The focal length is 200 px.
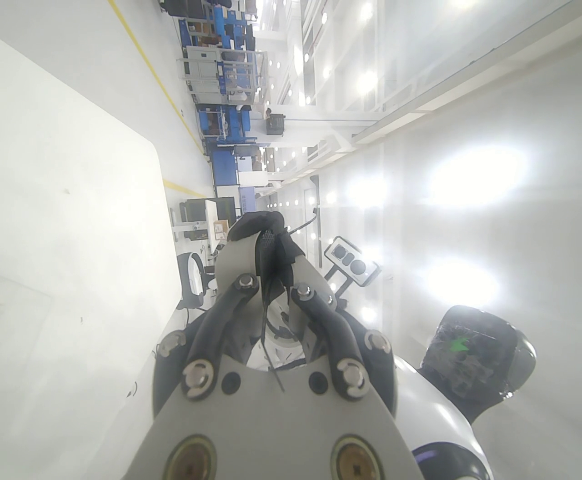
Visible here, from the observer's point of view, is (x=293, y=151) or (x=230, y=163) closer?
(x=230, y=163)

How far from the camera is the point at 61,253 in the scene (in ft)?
1.012

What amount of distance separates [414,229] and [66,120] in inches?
195.44

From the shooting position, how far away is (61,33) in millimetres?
1257

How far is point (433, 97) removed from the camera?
3.260 metres

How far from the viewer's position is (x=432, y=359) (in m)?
0.516

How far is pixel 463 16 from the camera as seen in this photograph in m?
2.751

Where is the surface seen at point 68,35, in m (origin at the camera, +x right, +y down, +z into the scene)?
(-1.368, -1.314, 1.310)

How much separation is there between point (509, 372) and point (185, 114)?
5178 millimetres

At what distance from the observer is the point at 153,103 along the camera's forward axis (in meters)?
2.642

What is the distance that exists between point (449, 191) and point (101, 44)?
486.1 centimetres

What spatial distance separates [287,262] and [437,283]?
488.5cm

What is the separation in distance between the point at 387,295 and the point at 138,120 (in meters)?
5.585

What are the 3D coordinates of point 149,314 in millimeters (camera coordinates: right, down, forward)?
(-360, 209, 558)

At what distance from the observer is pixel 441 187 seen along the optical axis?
3.649 metres

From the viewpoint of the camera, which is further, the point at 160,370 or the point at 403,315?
the point at 403,315

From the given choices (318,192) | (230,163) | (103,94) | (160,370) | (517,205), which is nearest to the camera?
(160,370)

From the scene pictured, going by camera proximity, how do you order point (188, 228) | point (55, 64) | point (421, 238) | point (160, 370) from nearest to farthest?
1. point (160, 370)
2. point (55, 64)
3. point (188, 228)
4. point (421, 238)

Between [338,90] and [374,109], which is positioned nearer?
[374,109]

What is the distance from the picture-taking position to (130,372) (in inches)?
17.37

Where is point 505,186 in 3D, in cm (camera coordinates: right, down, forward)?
(320.1, -73.4, 287.3)

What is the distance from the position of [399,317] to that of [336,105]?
556.4cm

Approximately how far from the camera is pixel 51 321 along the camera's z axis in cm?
27.9
